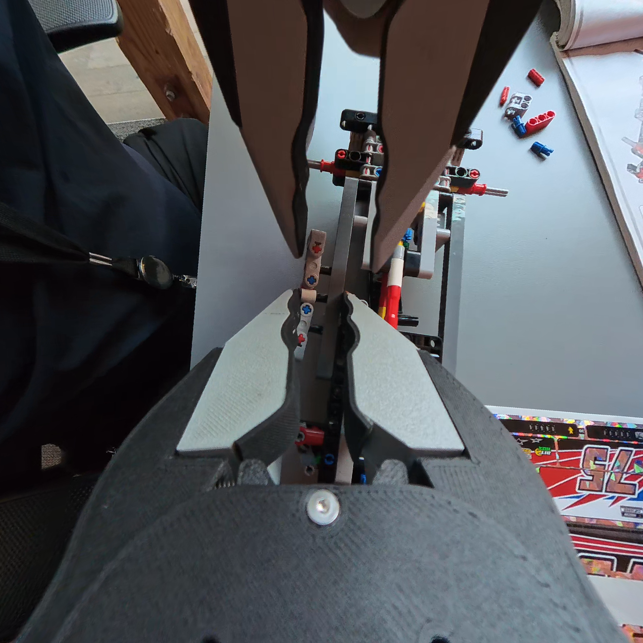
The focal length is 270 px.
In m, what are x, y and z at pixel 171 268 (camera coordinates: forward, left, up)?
(0.268, 0.149, 0.052)

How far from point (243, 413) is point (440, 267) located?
0.594 ft

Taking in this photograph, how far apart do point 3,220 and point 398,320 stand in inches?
8.74

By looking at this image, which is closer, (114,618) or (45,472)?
(114,618)

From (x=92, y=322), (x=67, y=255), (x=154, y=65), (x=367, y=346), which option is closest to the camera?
(x=367, y=346)

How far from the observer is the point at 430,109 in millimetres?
85

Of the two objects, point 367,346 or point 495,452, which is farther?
point 367,346

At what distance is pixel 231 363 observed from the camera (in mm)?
88

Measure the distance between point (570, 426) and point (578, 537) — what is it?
0.203 feet

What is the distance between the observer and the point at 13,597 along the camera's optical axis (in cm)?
19.1

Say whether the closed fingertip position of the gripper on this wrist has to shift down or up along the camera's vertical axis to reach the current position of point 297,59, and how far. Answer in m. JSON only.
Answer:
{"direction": "up", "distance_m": 0.068}

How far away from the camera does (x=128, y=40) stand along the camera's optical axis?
33.35 inches

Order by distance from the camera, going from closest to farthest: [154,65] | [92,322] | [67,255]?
[67,255], [92,322], [154,65]

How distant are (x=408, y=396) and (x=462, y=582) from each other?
40 millimetres

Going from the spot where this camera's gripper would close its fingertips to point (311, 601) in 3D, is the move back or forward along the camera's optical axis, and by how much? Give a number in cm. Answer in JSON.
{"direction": "back", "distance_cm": 11.3}

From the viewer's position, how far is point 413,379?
83 mm

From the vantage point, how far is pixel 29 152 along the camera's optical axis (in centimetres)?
16.9

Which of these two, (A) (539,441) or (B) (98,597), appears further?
(A) (539,441)

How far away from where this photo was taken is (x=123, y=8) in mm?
765

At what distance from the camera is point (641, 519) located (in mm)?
158

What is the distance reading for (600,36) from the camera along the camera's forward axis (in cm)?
22.4

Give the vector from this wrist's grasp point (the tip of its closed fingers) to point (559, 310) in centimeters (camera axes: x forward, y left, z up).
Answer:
(3.6, -16.7, -0.7)

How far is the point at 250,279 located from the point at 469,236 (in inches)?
6.77

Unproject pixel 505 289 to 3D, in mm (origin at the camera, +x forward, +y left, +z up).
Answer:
(195, -133, 23)

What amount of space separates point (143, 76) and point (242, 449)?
1.392 meters

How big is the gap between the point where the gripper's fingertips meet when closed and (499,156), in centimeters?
20.1

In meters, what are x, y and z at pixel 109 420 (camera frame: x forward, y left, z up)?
(0.266, 0.209, -0.098)
